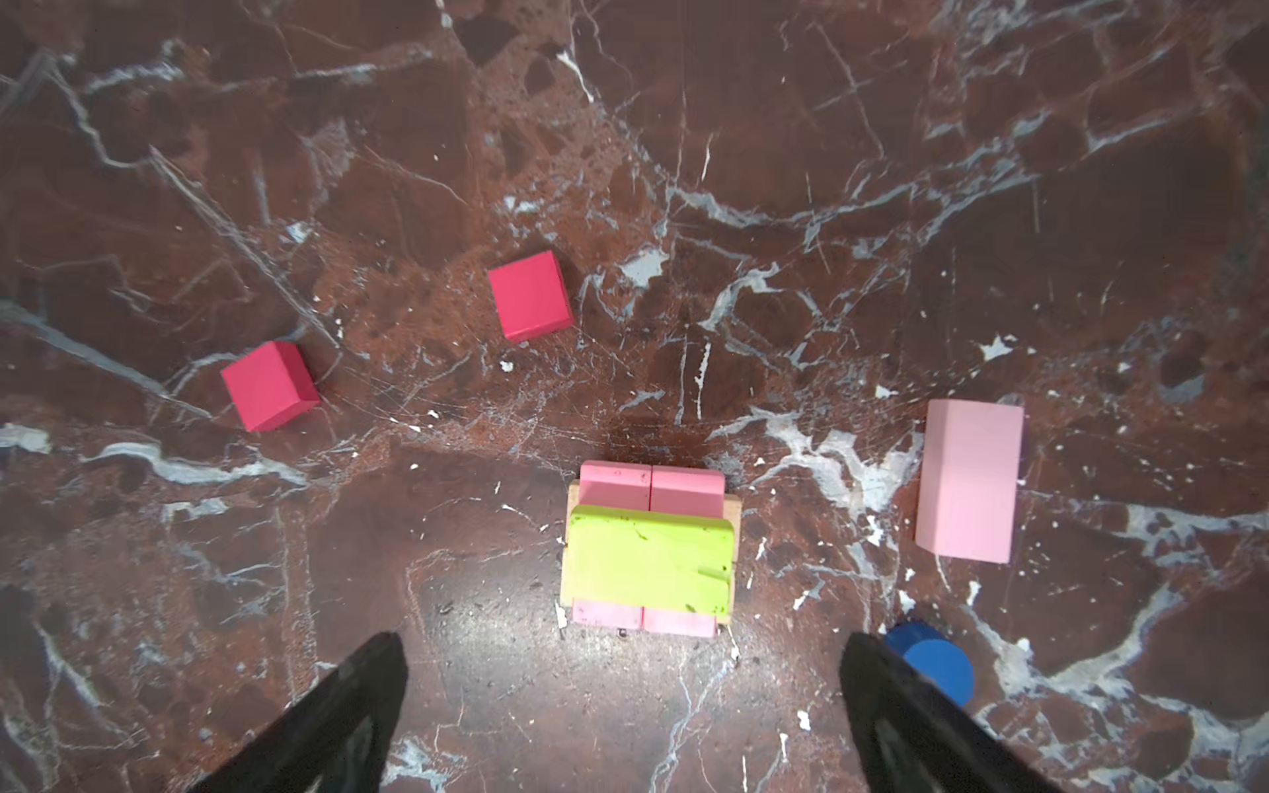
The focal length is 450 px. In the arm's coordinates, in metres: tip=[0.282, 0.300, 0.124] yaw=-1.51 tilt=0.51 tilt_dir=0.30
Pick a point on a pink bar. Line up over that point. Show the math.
Pink bar: pixel (971, 431)
Going straight down, the gripper lands at: (639, 551)
Offset right in the image ≈ 0.134 m
Offset up in the image ≈ 0.040 m
Image right, in the arm's axes = (cos(yaw), sin(yaw)) = (cos(-1.51), sin(-1.51)) = (0.061, -0.998)
Image up, in the arm's axes = (-sin(yaw), cos(yaw)) = (0.998, 0.061)
Move = offset right * image right + offset up * image up = 0.134 * (0.061, -0.998) + 0.040 * (0.998, 0.061) = (0.048, -0.131) m
New position = tip + move = (0.282, 0.300) + (0.048, -0.131) = (0.330, 0.169) m
Length of the move = sqrt(0.048^2 + (-0.131)^2) = 0.140 m
Lined up before moving (within 0.02 m)? 0.140 >= 0.02, so no
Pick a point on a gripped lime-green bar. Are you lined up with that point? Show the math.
Gripped lime-green bar: pixel (650, 560)
Going straight down, the gripper lands at: (639, 551)
Offset right in the image ≈ 0.004 m
Offset up in the image ≈ -0.003 m
Image right, in the arm's axes = (cos(yaw), sin(yaw)) = (cos(-1.51), sin(-1.51)) = (0.061, -0.998)
Image up, in the arm's axes = (-sin(yaw), cos(yaw)) = (0.998, 0.061)
Move = offset right * image right + offset up * image up = 0.004 * (0.061, -0.998) + (-0.003) * (0.998, 0.061) = (-0.003, -0.004) m
New position = tip + move = (0.282, 0.300) + (-0.003, -0.004) = (0.279, 0.296) m
Length of the move = sqrt((-0.003)^2 + (-0.004)^2) = 0.005 m
Lined up (within 0.02 m)? 0.005 < 0.02, so yes
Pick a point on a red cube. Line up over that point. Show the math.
Red cube: pixel (271, 384)
Going straight down, the gripper lands at: (639, 551)
Offset right in the image ≈ -0.174 m
Offset up in the image ≈ 0.062 m
Image right, in the arm's axes = (cos(yaw), sin(yaw)) = (cos(-1.51), sin(-1.51)) = (0.061, -0.998)
Image up, in the arm's axes = (-sin(yaw), cos(yaw)) = (0.998, 0.061)
Move = offset right * image right + offset up * image up = -0.174 * (0.061, -0.998) + 0.062 * (0.998, 0.061) = (0.051, 0.177) m
New position = tip + move = (0.282, 0.300) + (0.051, 0.177) = (0.333, 0.477) m
Length of the move = sqrt(0.051^2 + 0.177^2) = 0.184 m
Lined up before moving (within 0.02 m)? 0.184 >= 0.02, so no
